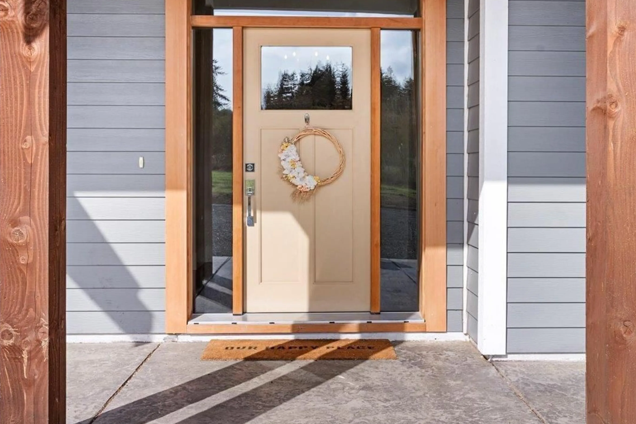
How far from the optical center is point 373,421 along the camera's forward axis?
2.59m

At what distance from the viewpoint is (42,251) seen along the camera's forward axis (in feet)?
7.16

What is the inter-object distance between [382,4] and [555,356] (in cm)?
240

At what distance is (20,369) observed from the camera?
2.22 metres

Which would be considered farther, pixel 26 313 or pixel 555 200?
pixel 555 200

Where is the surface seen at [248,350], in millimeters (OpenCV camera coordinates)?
(-405, 805, 3595)

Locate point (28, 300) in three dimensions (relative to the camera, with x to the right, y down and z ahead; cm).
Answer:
(-102, 31, 219)

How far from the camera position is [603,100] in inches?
82.6

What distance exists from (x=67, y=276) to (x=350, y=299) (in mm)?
1774

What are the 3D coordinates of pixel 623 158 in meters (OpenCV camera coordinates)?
(1.06, -0.19, 2.08)

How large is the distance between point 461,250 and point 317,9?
1.80 meters

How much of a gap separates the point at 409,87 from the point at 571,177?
45.9 inches

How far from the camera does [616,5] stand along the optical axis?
2.04 metres

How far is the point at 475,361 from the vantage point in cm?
339

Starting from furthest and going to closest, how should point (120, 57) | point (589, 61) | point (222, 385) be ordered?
point (120, 57) > point (222, 385) > point (589, 61)

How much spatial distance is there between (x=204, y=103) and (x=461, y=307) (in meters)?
2.10

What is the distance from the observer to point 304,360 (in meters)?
3.40

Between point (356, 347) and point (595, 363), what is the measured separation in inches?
64.9

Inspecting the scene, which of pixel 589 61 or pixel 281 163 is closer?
pixel 589 61

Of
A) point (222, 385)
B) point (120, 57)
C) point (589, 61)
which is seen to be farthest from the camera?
point (120, 57)

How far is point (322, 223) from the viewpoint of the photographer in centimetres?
401

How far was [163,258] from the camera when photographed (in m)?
3.80
